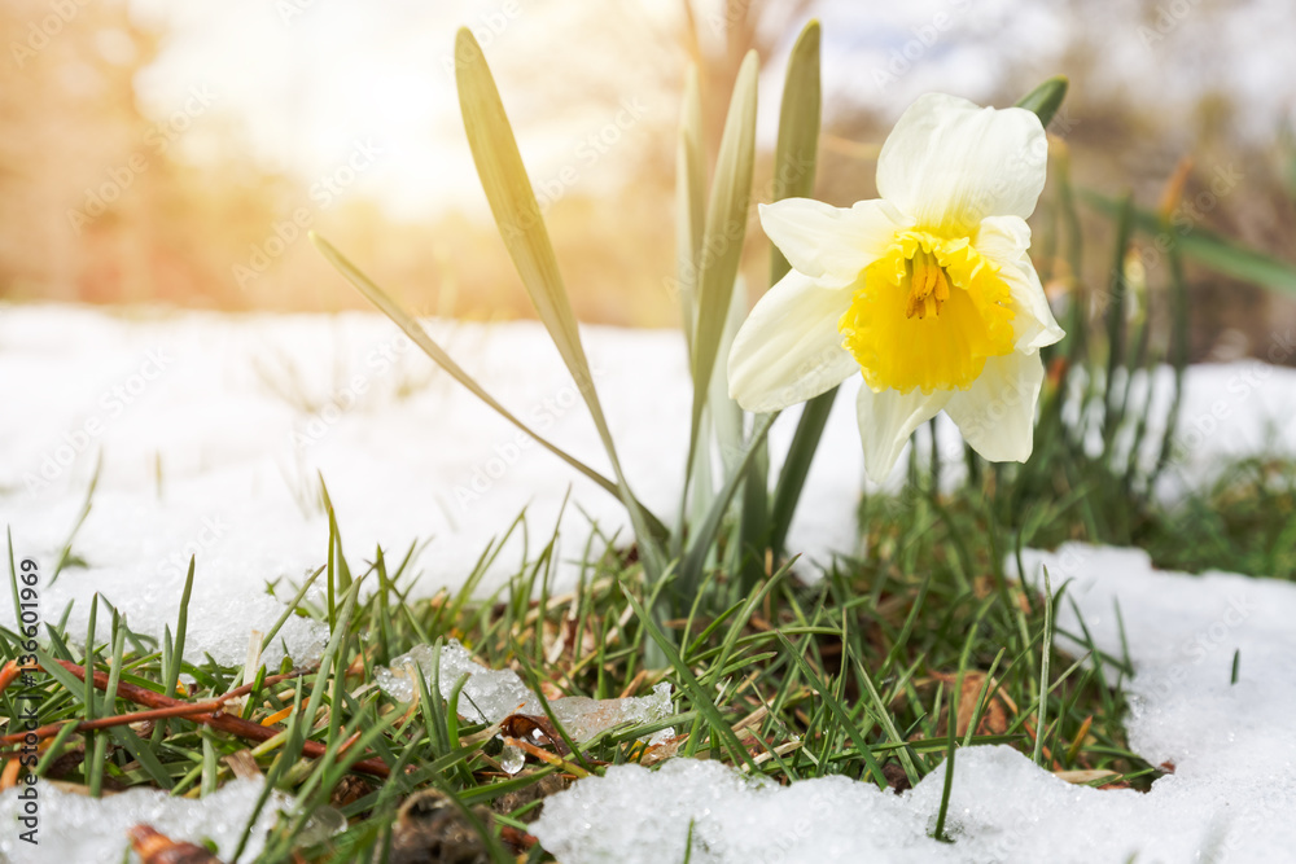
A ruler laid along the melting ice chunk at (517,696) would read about 7.4 centimetres.
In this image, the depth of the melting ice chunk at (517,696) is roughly 23.1 centimetres.
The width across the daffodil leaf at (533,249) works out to 1.1 centimetres.
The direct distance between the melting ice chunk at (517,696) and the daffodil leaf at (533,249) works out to 11.3 centimetres.
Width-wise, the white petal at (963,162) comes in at 3.9 centimetres.
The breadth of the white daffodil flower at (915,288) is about 9.2 centimetres.
